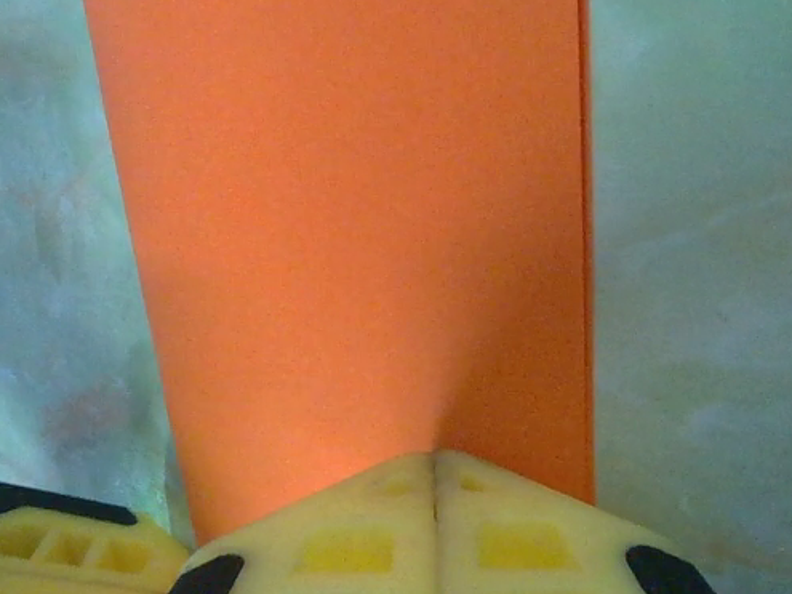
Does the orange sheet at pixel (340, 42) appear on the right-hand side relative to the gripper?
No.
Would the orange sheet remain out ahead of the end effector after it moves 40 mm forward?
No.
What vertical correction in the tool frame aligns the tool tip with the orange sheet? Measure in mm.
Up: 61 mm.
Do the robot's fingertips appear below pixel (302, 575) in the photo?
No.
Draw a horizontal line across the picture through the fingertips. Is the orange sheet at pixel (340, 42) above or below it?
Above.
